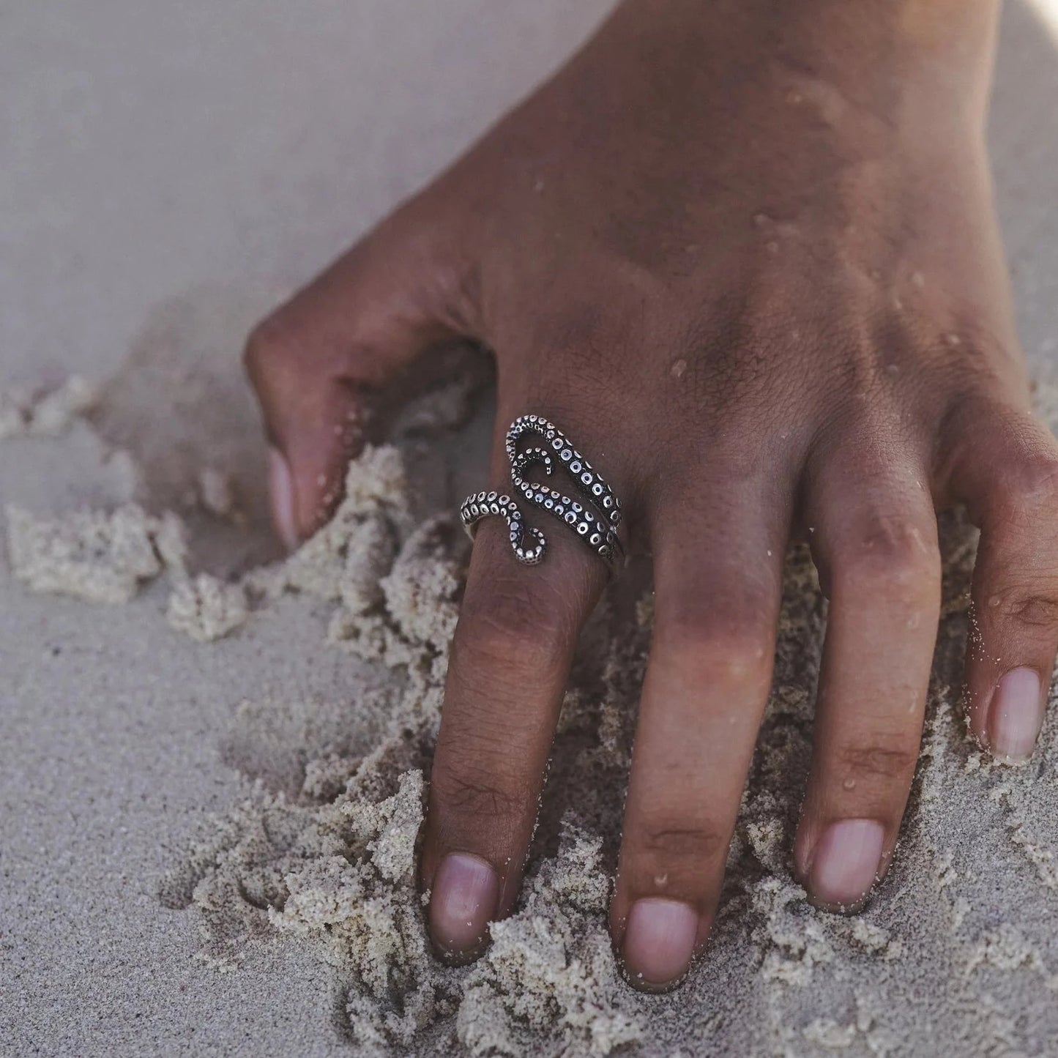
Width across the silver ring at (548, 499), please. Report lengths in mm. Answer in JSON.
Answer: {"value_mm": 21}
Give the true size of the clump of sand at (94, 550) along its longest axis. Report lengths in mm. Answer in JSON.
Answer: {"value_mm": 31}
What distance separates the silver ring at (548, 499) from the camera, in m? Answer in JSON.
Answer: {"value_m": 0.236}
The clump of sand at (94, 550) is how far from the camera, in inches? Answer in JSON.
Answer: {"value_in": 11.0}
